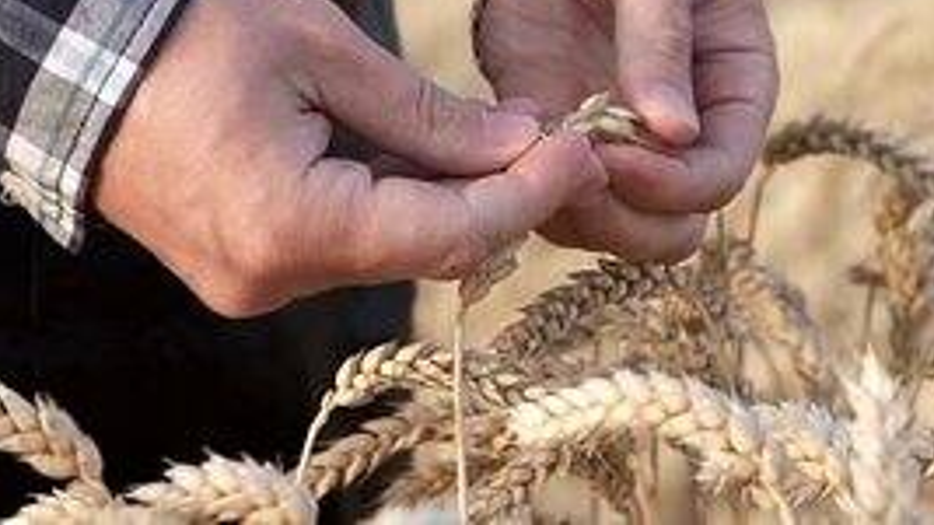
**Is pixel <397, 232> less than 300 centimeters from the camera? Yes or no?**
yes

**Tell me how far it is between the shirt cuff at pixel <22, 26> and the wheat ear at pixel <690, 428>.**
244 millimeters

